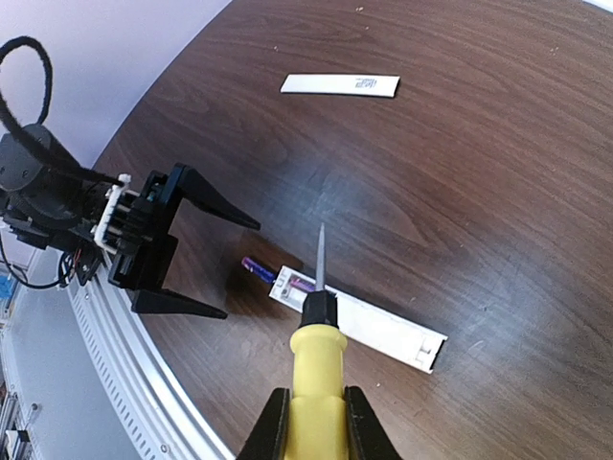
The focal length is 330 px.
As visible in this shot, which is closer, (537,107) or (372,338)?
(372,338)

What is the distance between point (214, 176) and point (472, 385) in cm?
35.6

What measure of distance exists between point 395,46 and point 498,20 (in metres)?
0.144

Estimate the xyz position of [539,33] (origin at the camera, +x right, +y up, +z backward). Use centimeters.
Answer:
(27.5, 23.4, -27.4)

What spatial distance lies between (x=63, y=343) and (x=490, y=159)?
67.1 cm

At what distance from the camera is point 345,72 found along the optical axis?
1.196 ft

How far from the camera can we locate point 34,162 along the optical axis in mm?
169

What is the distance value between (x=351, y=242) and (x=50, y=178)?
25.4cm

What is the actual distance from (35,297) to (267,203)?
62.0cm

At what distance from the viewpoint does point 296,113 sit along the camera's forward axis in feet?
1.215

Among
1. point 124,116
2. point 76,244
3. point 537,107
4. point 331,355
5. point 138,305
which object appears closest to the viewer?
point 331,355

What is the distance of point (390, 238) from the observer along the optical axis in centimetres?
27.5

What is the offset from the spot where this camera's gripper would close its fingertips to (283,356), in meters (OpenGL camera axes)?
(-0.027, -0.061, -0.184)

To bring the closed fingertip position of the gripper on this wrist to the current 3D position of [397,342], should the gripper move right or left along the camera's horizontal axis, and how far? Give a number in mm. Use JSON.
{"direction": "right", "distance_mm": 61}

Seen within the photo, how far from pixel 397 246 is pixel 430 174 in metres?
0.073

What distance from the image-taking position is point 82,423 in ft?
1.160

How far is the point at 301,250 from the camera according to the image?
1.004 feet

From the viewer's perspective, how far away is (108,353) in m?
0.370

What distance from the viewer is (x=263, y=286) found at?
309mm

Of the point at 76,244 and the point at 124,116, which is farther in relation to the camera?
the point at 124,116

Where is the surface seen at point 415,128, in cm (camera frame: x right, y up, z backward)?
(10.3, 9.8, -30.1)

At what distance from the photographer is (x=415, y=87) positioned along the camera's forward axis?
317 mm

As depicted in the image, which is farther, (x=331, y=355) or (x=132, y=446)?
(x=132, y=446)

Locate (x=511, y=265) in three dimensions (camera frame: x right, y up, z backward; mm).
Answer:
(160, -30, -224)

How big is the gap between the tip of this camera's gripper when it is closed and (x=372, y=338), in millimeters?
148

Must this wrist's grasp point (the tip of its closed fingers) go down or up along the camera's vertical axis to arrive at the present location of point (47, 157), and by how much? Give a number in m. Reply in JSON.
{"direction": "up", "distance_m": 0.104}

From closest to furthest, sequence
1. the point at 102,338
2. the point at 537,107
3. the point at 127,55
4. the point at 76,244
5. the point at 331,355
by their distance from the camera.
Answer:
the point at 331,355 < the point at 537,107 < the point at 102,338 < the point at 76,244 < the point at 127,55
